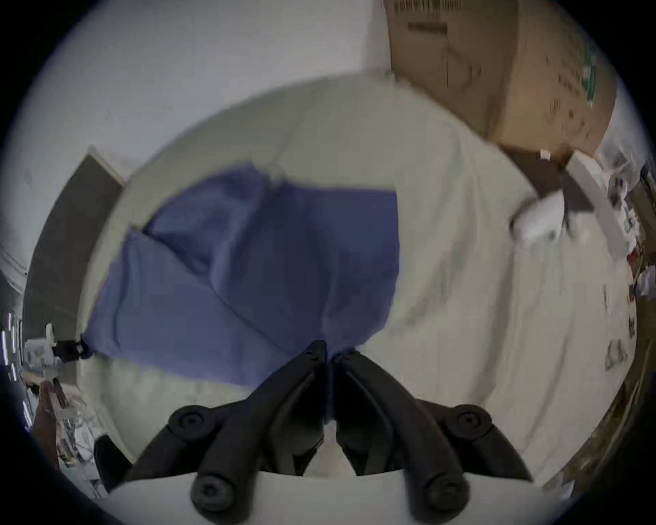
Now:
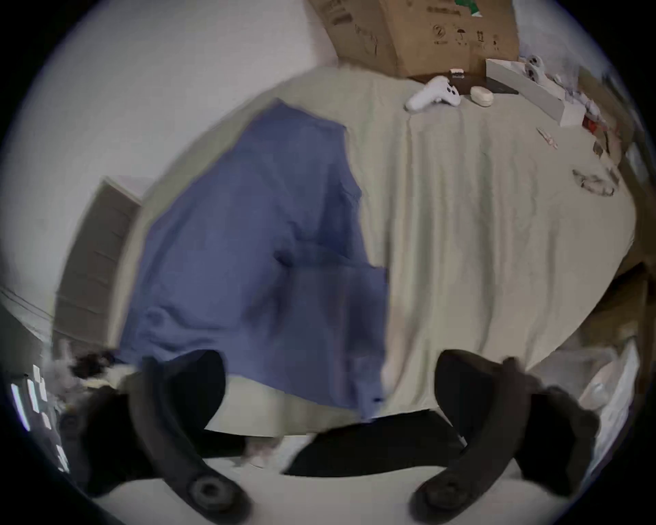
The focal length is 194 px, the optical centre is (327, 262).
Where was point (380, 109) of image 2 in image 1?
[483, 215]
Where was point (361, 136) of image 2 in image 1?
[454, 291]
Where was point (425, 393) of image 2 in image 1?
out of view
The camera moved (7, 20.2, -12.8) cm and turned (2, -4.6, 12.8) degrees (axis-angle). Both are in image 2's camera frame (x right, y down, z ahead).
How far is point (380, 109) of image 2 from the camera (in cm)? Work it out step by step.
Same point in image 1: (483, 215)
Lens distortion: too large to triangulate
Depth by eye ≈ 28.0 cm
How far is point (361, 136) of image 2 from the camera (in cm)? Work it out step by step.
Same point in image 1: (454, 291)
Lens distortion: too large to triangulate
Depth by eye ≈ 26.1 cm
